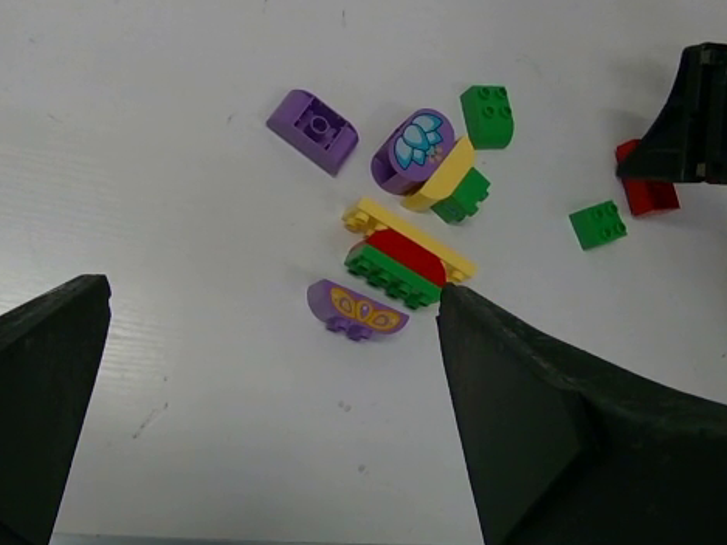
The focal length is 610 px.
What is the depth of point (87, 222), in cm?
38.2
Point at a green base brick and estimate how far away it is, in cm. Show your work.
Location: (468, 195)
Opposite edges: (443, 219), (485, 178)
Apparent size = √((485 − 443)² + (219 − 178)²) = 59 px
True size ≈ 4.2 cm
Depth = focal length × true size / apparent size = 610 × 4.2 / 59 = 43.4 cm
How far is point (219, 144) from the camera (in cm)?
42.2
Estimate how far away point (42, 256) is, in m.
0.368
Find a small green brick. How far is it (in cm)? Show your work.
Location: (485, 104)
Opposite edges: (481, 86), (496, 147)
Apparent size = √((496 − 481)² + (147 − 86)²) = 63 px
True size ≈ 5.0 cm
Depth = focal length × true size / apparent size = 610 × 5.0 / 63 = 48.4 cm
